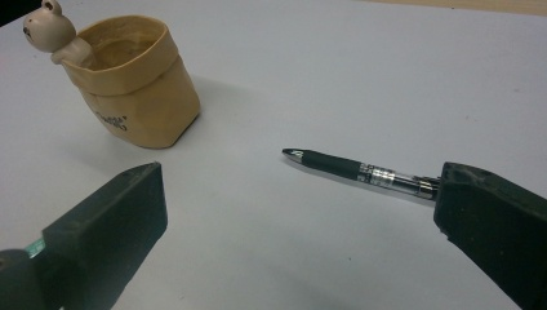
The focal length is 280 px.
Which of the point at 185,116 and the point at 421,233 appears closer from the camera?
the point at 421,233

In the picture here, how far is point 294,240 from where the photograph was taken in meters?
0.16

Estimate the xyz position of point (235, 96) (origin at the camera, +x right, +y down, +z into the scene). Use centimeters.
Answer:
(-3.4, -5.3, 25.5)

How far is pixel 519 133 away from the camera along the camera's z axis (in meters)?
0.19

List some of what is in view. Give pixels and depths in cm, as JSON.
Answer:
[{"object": "pen", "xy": [355, 169], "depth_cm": 17.6}, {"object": "holder", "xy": [138, 84], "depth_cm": 17.8}]

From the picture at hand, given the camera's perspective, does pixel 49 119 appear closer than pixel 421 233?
No

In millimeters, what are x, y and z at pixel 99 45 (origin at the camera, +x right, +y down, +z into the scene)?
(-132, -83, 213)

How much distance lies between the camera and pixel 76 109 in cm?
27.6

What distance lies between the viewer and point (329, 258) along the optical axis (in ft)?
0.51

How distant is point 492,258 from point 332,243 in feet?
0.31

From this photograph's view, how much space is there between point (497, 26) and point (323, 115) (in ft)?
0.67

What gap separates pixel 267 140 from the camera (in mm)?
215

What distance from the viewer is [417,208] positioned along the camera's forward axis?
16.5 centimetres

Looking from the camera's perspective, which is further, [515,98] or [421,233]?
[515,98]

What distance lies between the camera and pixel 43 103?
28.9 cm

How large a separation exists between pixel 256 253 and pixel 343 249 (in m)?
0.05

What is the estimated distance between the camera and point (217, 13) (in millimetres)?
370
